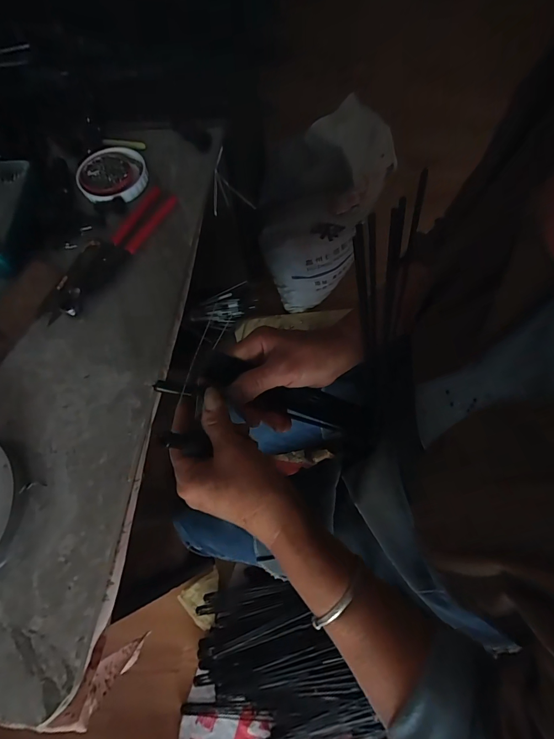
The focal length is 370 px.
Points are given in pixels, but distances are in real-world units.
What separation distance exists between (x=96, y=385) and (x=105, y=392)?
0.045 feet

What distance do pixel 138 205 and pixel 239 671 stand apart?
975 mm

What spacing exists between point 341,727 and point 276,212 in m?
1.278

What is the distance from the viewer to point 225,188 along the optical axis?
2.847 feet

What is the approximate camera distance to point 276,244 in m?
1.024

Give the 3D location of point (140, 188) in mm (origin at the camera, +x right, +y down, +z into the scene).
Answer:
(-173, -230, 466)

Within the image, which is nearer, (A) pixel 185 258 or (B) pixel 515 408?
(B) pixel 515 408

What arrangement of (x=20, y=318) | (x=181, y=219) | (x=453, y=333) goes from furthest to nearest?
(x=181, y=219) > (x=20, y=318) > (x=453, y=333)

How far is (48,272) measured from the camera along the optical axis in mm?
412

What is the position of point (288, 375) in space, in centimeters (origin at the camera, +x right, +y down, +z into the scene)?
(1.0, 0.5, 32.0)

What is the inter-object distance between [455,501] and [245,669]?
0.867 meters

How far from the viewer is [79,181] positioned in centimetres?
46.3

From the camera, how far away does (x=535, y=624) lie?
0.157 meters

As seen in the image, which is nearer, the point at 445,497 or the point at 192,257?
the point at 445,497

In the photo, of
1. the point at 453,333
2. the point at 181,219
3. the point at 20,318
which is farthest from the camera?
the point at 181,219

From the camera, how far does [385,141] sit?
85.2 cm

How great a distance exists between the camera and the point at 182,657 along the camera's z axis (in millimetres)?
926

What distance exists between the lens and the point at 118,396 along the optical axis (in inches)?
14.73

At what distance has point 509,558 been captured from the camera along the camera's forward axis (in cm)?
17.9

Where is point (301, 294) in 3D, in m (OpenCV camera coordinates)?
(0.084, -0.255, 1.246)

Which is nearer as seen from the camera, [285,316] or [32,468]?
[32,468]

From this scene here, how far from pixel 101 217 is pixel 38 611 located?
0.428m

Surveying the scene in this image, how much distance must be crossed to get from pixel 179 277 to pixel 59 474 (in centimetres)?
24.6
